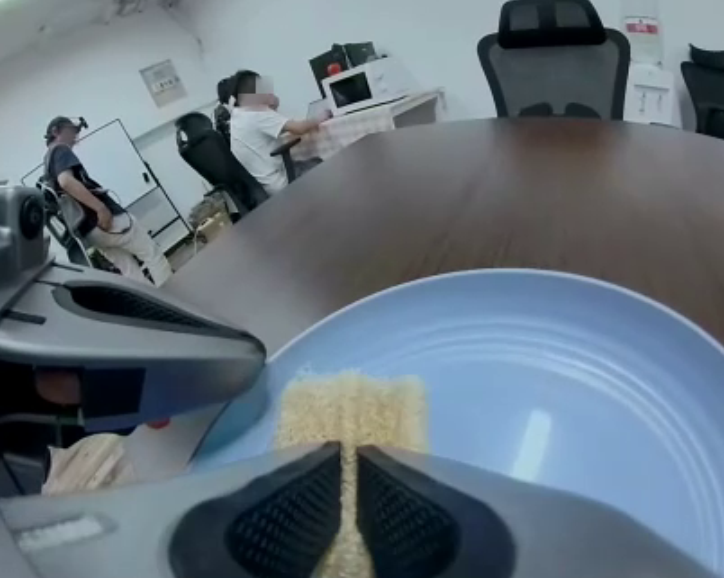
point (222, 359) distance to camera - 95 mm.
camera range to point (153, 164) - 2823 mm.
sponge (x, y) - (350, 411)
